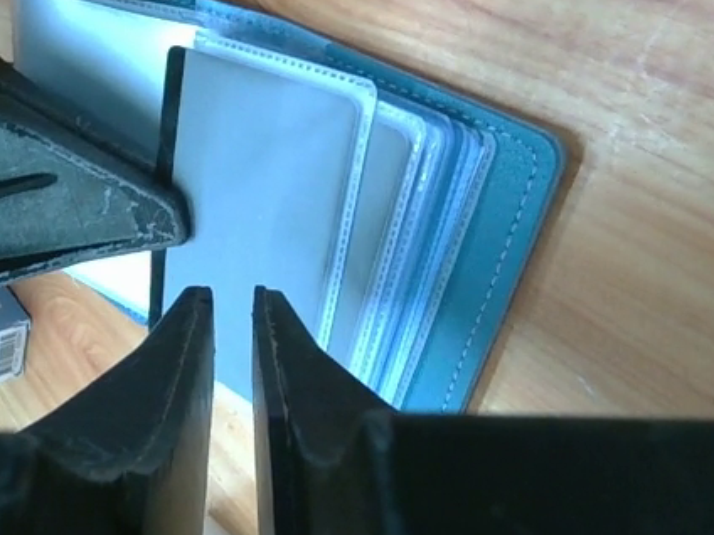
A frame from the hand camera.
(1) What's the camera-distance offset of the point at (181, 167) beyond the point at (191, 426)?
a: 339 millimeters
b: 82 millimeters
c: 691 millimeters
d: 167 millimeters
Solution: b
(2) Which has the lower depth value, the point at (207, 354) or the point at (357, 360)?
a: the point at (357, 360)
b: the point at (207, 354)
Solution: b
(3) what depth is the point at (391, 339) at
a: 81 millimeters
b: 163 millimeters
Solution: b
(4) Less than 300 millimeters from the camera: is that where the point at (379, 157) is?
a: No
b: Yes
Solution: b
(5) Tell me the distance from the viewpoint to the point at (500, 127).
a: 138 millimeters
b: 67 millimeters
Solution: a
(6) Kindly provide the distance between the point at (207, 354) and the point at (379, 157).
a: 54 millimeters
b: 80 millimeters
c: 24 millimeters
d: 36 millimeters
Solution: a
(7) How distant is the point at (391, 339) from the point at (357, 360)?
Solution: 10 millimeters.
